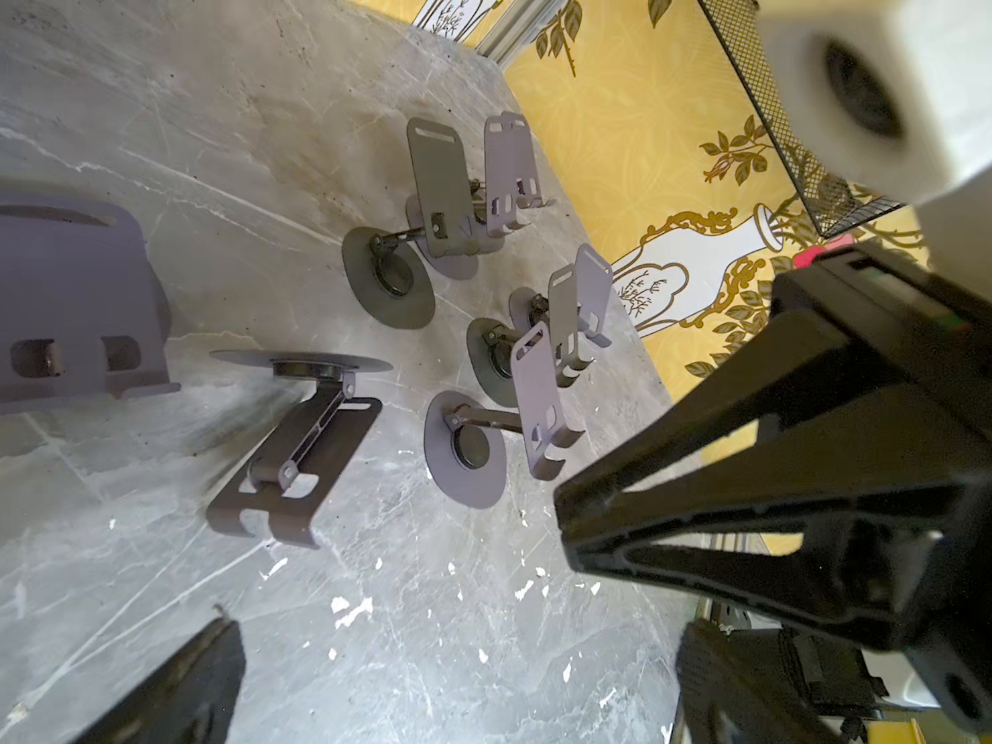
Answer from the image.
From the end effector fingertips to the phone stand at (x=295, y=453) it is 131 mm.
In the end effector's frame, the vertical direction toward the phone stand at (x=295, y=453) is down.
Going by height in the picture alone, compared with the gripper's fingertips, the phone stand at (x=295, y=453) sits higher.
